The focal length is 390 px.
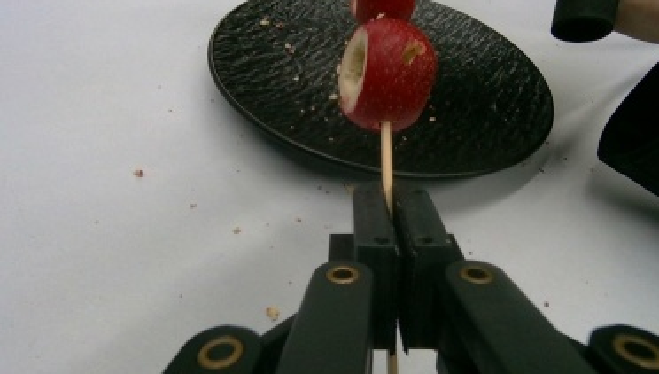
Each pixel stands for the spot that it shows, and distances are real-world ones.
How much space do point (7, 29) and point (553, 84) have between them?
37.4 centimetres

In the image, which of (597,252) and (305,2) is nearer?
(597,252)

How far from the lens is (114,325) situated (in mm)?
135

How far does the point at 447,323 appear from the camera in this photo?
0.071 meters

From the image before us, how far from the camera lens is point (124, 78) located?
229 mm

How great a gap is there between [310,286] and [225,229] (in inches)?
4.15

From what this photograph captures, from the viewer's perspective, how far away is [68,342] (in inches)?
5.10

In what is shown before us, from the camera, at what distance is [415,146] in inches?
7.72

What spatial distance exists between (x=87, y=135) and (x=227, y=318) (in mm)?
123

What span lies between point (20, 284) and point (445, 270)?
151 millimetres

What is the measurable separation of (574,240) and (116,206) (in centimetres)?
21.3

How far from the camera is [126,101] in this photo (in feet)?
0.705

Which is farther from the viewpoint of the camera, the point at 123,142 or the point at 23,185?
the point at 123,142

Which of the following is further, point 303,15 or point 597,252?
point 303,15

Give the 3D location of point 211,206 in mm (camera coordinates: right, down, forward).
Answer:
(-52, 9, 174)

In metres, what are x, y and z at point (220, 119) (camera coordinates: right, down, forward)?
(-0.059, -0.037, 0.213)

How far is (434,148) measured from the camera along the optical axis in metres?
0.196

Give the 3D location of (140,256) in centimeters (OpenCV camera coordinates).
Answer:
(-7.4, 2.7, 15.4)

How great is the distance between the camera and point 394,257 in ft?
0.256

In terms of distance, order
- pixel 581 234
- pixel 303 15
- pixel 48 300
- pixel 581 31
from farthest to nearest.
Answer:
pixel 303 15
pixel 581 234
pixel 581 31
pixel 48 300

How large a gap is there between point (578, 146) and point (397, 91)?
0.648 feet

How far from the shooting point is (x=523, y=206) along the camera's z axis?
195 mm

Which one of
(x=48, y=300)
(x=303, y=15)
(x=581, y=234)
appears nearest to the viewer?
(x=48, y=300)
